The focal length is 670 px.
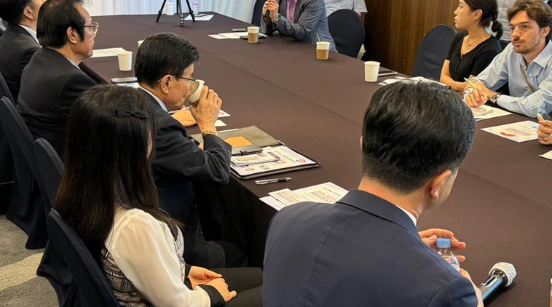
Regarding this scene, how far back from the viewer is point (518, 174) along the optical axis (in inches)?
94.3

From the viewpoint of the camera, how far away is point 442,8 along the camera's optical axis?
5874 mm

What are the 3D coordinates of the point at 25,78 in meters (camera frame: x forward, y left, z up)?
(2.96, 1.13, 0.34)

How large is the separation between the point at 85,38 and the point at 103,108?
1.53 meters

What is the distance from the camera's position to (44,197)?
2.37 metres

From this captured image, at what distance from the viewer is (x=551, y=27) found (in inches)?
130

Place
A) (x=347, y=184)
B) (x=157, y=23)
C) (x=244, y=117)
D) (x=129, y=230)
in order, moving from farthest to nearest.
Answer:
1. (x=157, y=23)
2. (x=244, y=117)
3. (x=347, y=184)
4. (x=129, y=230)

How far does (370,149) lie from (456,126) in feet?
0.53

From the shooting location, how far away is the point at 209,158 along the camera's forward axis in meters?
2.23

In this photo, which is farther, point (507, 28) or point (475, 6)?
point (507, 28)

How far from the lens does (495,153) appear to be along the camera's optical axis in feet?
8.58

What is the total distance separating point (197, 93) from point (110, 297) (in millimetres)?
1224

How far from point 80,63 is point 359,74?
5.16ft

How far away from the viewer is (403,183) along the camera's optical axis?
4.07 feet

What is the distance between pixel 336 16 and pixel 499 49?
185 centimetres

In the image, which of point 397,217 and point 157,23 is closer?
point 397,217

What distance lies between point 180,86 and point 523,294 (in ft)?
4.46

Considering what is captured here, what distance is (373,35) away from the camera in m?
6.85

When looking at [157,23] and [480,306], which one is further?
[157,23]

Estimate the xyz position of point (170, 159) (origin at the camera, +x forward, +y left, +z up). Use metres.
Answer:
(2.22, 0.35, -0.02)

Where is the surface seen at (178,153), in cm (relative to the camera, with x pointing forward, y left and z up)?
(222, 33, 0)

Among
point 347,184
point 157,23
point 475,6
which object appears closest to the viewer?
point 347,184

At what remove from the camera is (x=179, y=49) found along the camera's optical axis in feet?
7.80
